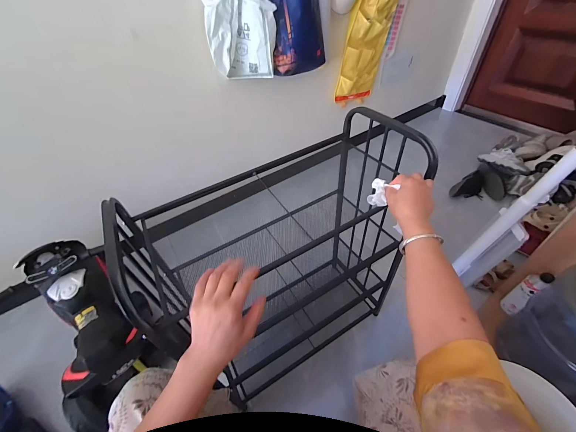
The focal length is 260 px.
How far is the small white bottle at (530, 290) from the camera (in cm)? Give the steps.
Edge pixels: (503, 311), (548, 272)
Physical size ≈ 19.6 cm
Apparent size = √((548 − 503)² + (311 − 272)²) = 60 px
Depth = focal length × physical size / apparent size = 260 × 19.6 / 60 = 84.9 cm
